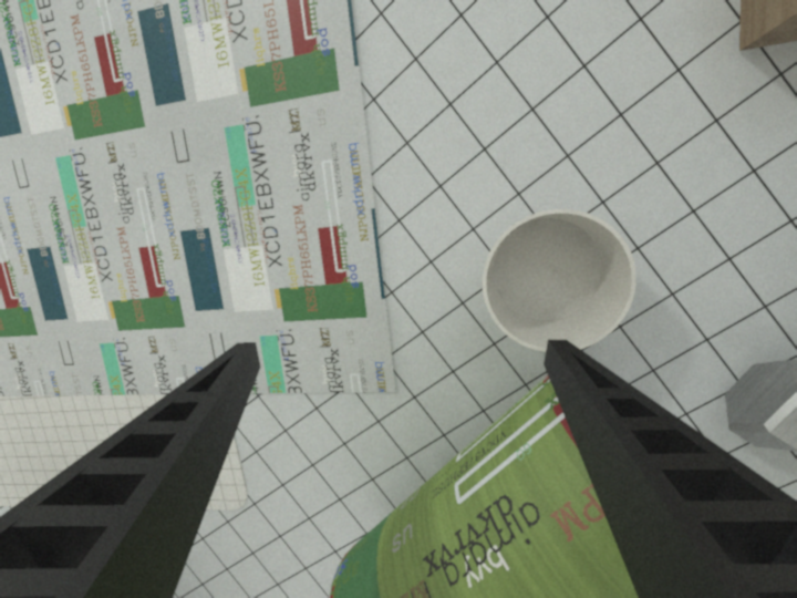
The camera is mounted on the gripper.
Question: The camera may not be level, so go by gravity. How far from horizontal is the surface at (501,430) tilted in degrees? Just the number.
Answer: 88

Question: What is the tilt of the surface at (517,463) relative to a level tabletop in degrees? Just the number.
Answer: 65

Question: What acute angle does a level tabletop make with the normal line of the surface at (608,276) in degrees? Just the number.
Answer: 5

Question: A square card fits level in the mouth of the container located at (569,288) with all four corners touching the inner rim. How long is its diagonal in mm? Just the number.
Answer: 39

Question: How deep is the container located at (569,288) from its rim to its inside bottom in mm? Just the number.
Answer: 27

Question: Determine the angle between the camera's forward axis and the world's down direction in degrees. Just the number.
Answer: 17

